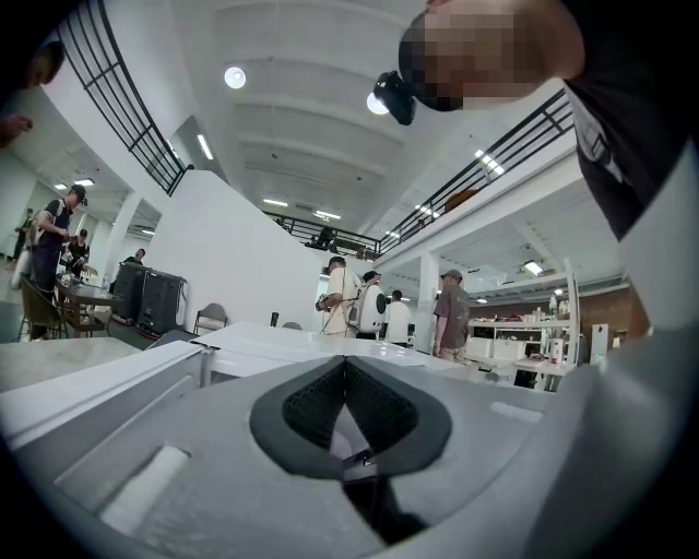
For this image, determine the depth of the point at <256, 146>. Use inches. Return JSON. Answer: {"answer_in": 149.8}
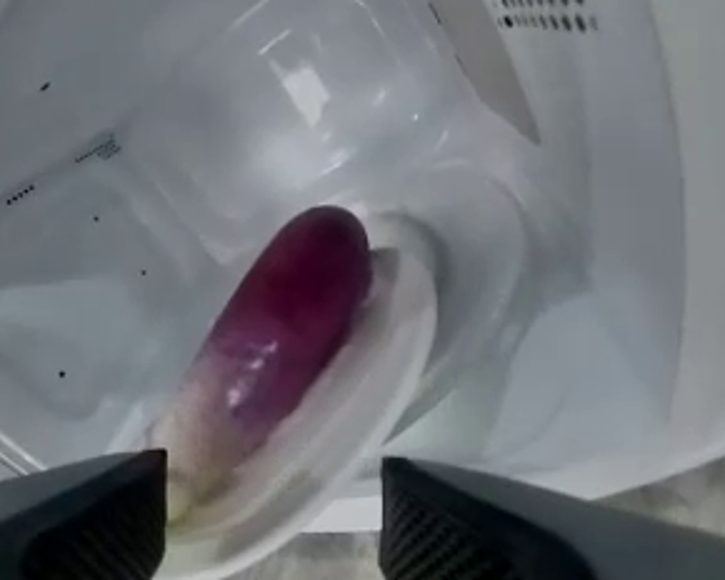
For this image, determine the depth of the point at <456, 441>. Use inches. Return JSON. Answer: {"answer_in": 4.6}
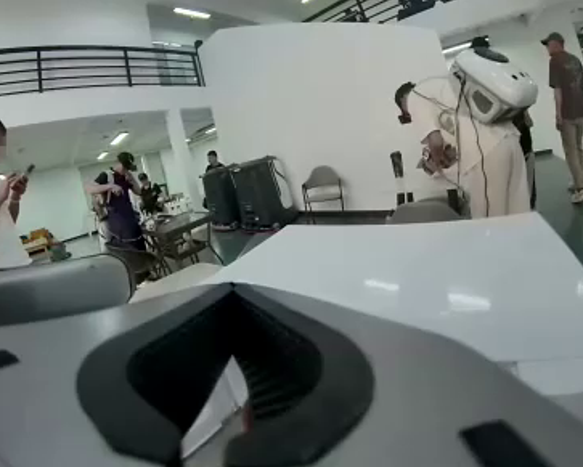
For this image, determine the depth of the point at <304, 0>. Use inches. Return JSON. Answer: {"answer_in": 177.3}
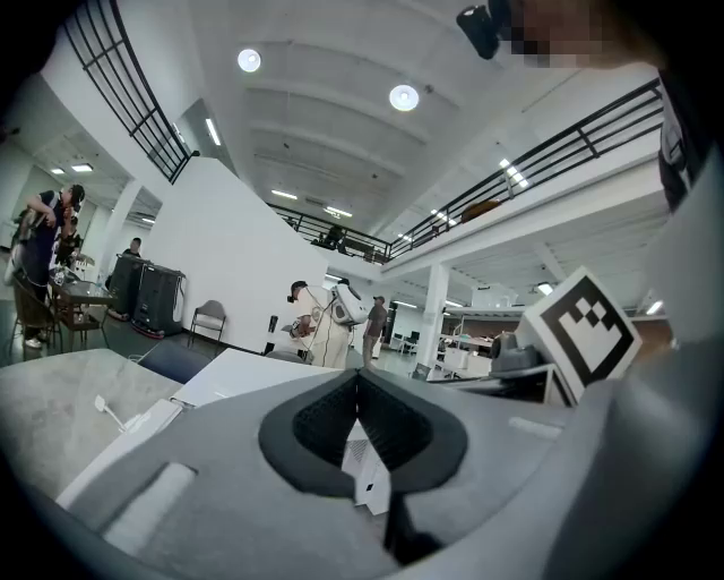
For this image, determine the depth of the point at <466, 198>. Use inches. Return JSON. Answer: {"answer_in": 115.1}
